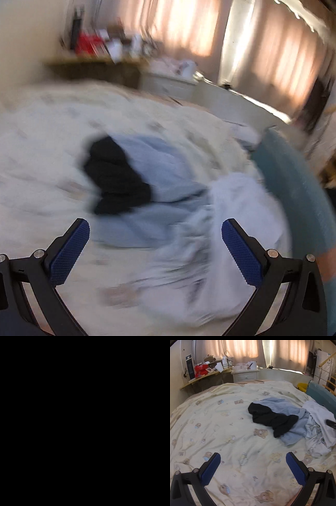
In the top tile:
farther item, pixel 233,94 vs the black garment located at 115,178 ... Pixel 233,94
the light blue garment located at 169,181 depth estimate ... 354 mm
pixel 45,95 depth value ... 650 mm
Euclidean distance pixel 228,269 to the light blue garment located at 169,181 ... 222 mm
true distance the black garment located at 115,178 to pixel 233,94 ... 1667 mm
